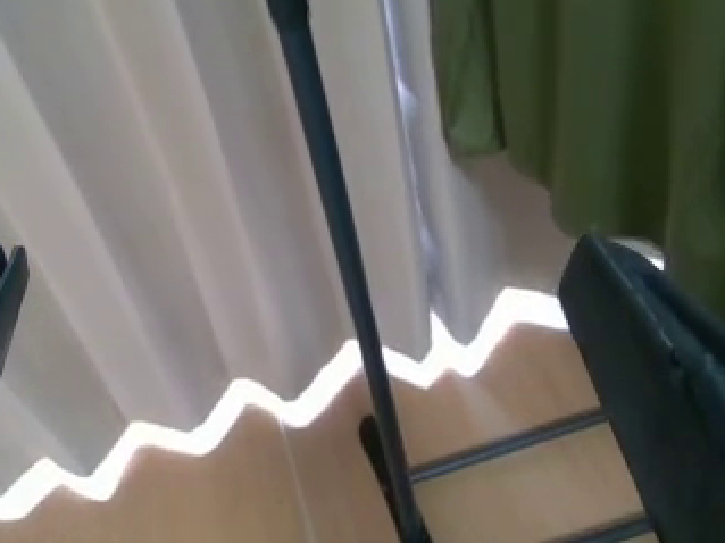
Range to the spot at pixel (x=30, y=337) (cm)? The spot at pixel (x=30, y=337) sits about 89.2 cm away.
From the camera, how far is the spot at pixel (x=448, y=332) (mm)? 1158 mm or so.
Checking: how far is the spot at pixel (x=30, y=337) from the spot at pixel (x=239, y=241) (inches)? Estimated: 11.8 in.
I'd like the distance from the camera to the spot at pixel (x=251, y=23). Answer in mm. Around 726 mm.
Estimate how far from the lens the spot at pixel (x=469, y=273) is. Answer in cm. 108.3 cm from the camera.
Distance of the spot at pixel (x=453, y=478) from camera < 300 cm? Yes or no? Yes.
